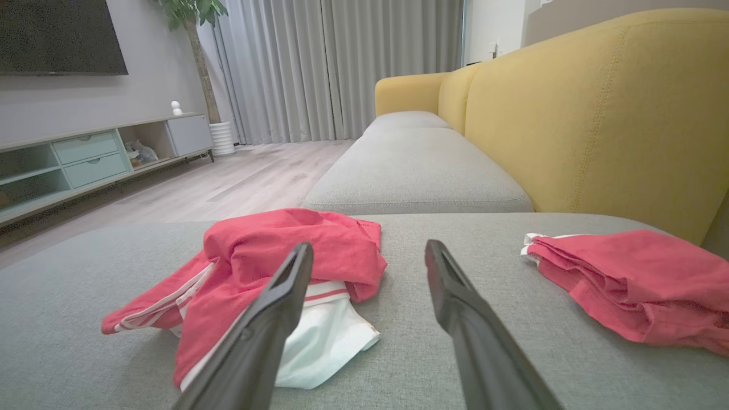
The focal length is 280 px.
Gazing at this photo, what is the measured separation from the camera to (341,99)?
3556 millimetres

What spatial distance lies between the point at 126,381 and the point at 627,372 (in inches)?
15.00

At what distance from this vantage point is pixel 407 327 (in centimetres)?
23.9

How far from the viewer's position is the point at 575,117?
529 millimetres

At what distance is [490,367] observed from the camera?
0.06m

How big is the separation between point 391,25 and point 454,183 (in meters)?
3.33

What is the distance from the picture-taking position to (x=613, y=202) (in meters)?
0.52

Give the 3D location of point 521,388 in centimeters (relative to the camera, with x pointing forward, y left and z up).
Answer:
(5.8, -3.3, -3.4)

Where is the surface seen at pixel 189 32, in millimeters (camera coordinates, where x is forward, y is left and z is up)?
(2789, 1801, 2004)

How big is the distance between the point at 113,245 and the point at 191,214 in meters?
1.33

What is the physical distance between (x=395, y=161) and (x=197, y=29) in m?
3.71

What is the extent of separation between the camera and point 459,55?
10.541 ft

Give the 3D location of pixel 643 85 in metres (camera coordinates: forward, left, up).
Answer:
(0.441, -0.463, 0.236)

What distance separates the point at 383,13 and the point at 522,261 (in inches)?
147.02

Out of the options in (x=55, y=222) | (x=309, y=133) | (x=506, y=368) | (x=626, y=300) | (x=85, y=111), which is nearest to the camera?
(x=506, y=368)

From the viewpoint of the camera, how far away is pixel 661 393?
0.582 feet

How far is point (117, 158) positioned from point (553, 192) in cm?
259.9

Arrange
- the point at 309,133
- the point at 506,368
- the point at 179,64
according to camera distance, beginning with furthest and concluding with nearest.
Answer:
the point at 309,133 → the point at 179,64 → the point at 506,368

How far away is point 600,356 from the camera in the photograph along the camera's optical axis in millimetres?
205

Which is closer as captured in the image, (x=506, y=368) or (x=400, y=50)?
(x=506, y=368)

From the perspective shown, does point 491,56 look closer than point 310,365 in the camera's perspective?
No

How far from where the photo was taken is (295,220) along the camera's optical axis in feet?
0.92

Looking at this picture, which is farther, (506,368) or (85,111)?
(85,111)
